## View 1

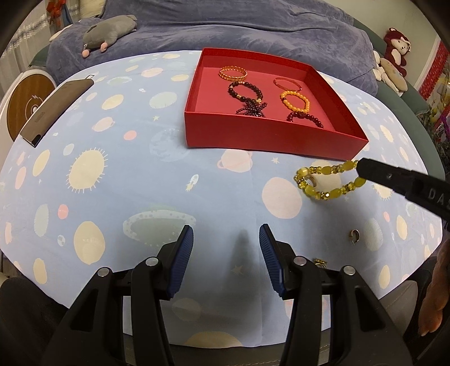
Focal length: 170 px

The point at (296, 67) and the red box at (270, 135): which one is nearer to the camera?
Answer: The red box at (270, 135)
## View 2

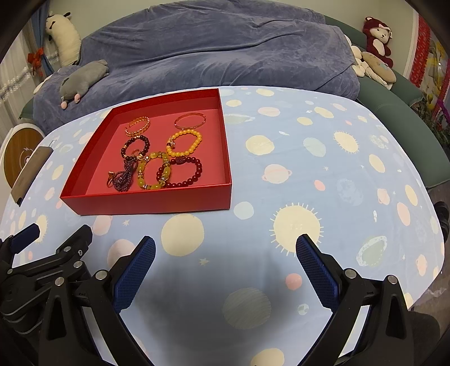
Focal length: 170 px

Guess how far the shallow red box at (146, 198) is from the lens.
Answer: 175 millimetres
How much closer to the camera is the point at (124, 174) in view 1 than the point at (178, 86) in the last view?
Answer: 561 millimetres
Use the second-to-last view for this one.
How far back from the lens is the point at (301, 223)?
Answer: 164 millimetres
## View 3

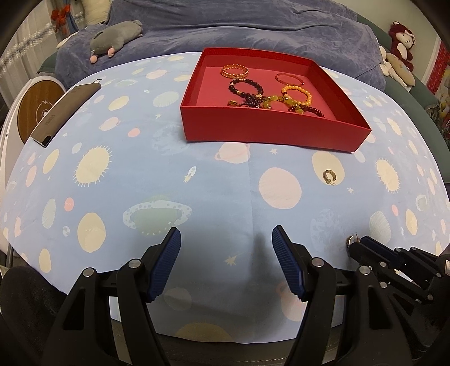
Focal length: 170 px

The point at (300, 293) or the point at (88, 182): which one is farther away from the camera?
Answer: The point at (88, 182)
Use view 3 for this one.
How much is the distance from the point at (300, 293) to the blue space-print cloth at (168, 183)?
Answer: 155 millimetres
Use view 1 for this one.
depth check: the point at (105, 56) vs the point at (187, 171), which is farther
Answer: The point at (105, 56)
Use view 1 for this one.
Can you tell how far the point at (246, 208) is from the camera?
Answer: 167 millimetres
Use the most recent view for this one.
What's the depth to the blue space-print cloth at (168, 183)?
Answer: 175 millimetres
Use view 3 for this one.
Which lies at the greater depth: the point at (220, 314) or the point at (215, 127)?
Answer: The point at (215, 127)
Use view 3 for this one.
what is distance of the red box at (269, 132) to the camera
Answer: 184 millimetres
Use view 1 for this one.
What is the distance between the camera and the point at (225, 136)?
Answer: 179 millimetres
